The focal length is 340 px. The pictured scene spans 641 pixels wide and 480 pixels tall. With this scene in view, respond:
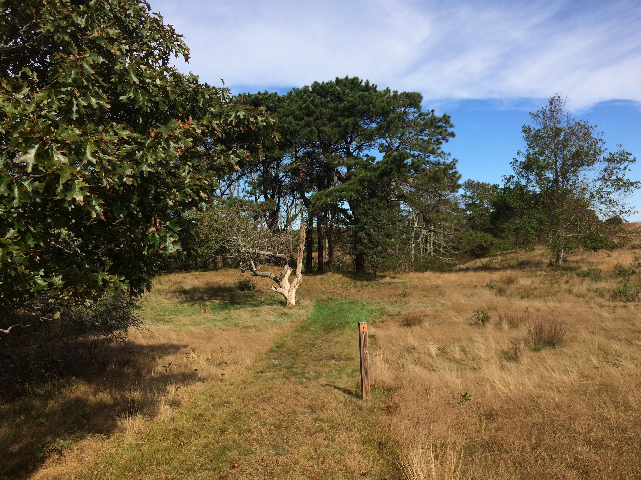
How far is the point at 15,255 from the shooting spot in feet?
9.00

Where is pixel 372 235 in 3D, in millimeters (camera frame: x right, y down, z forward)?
(4162, -369, 27641)

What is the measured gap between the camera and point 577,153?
2597 centimetres

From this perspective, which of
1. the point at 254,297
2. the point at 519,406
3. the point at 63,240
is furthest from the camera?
the point at 254,297

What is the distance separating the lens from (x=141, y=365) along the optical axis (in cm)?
860

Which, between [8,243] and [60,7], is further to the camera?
[60,7]

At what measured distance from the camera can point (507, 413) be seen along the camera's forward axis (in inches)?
211

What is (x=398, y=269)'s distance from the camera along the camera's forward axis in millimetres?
38312

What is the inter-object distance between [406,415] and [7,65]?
850cm

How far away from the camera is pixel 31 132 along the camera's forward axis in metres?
2.76

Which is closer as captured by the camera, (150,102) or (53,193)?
(53,193)

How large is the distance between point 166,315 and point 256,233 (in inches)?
255

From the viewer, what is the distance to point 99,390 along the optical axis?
22.3 ft

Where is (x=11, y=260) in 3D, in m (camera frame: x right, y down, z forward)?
(-2.47, 0.16, 2.75)

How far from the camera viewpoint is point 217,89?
257 inches

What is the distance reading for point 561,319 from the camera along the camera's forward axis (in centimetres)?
1175

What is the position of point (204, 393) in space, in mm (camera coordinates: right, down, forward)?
(-2467, 3253, 7305)

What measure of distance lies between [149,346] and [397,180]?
23.3 m

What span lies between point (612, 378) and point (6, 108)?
9190 millimetres

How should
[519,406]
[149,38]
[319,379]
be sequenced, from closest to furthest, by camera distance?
[519,406] < [149,38] < [319,379]

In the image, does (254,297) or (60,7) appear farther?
(254,297)

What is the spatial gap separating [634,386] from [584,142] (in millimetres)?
27227

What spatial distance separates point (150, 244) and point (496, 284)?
72.9ft
